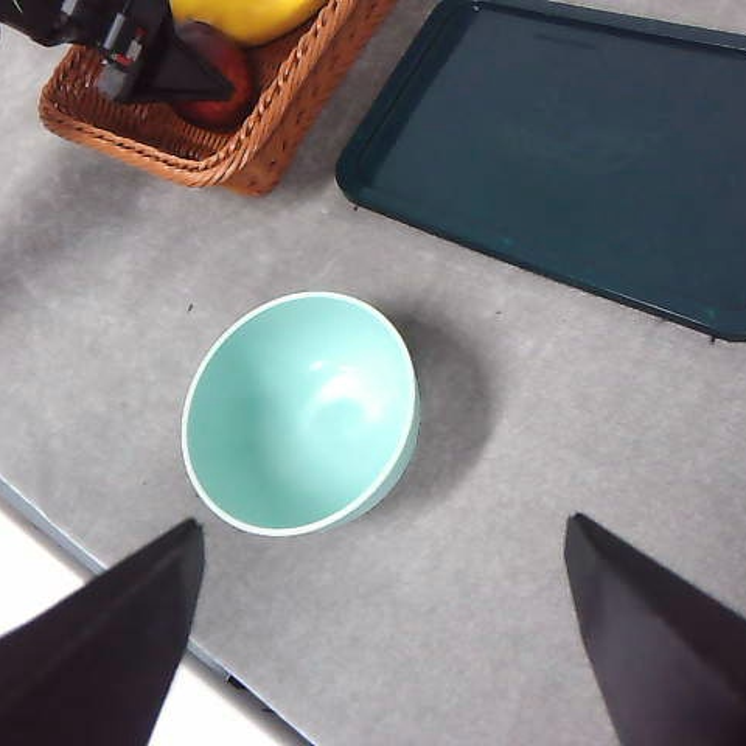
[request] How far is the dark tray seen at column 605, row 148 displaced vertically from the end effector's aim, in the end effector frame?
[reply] 1.8 inches up
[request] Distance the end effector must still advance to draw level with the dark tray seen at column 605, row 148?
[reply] 11.6 inches
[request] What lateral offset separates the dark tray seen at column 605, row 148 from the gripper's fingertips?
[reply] 4.7 inches to the right
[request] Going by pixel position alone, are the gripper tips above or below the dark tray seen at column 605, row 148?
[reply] below
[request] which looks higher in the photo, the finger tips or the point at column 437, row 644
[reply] the finger tips
